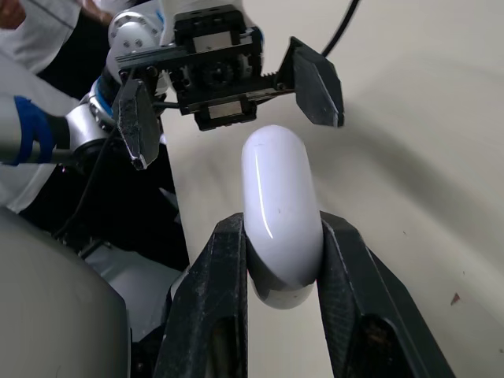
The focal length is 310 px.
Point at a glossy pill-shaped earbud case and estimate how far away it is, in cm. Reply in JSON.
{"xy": [280, 213], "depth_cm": 7.5}
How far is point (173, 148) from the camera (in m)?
0.427
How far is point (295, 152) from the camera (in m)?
0.089
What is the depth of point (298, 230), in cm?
7.4
